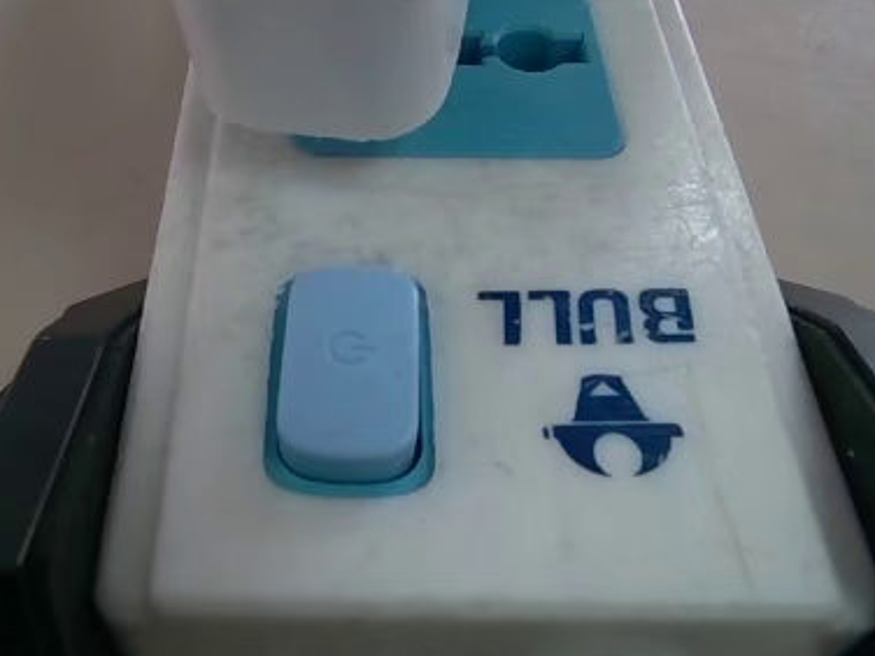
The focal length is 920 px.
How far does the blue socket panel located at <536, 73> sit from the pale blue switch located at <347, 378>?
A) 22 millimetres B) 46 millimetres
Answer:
B
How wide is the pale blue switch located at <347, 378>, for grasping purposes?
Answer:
11 millimetres
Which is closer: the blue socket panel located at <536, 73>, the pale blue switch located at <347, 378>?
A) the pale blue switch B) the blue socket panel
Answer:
A
